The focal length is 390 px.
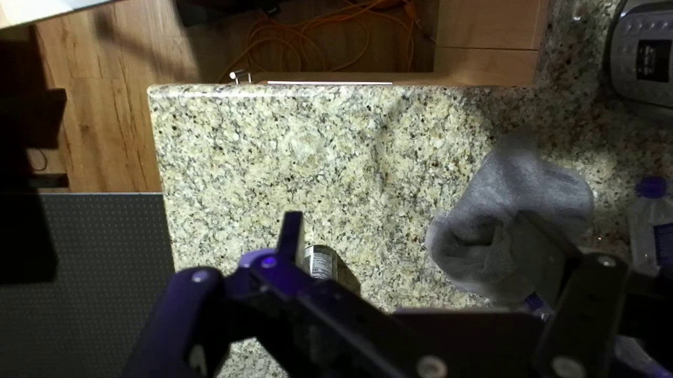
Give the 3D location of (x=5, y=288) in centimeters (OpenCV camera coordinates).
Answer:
(-142.3, 42.1, 164.7)

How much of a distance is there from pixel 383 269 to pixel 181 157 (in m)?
0.37

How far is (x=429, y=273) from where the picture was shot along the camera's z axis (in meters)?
0.66

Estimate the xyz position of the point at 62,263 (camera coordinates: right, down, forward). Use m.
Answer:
(-1.150, 0.307, 1.604)

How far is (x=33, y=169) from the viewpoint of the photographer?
147.4 centimetres

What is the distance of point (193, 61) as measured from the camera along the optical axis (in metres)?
1.34

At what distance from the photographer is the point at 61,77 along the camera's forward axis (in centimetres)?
135.9

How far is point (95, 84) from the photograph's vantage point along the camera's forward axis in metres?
1.37

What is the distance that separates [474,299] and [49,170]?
158.6 centimetres

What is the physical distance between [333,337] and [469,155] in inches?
21.63

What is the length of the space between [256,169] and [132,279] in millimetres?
1351

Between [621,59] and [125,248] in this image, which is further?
[125,248]

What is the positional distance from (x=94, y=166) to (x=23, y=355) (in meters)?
1.04

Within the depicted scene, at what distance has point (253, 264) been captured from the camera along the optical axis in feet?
0.38

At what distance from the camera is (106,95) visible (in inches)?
54.34

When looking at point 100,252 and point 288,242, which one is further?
point 100,252

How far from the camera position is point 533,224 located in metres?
0.14

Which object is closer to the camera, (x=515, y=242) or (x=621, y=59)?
(x=515, y=242)

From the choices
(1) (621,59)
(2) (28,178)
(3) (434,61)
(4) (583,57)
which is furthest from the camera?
(2) (28,178)

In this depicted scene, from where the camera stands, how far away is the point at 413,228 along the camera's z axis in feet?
2.06

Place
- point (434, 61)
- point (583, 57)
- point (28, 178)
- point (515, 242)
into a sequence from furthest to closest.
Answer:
point (28, 178) → point (434, 61) → point (583, 57) → point (515, 242)

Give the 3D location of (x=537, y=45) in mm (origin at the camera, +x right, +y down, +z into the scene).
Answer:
(291, -212, 567)

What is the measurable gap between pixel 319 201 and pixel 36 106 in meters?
1.36
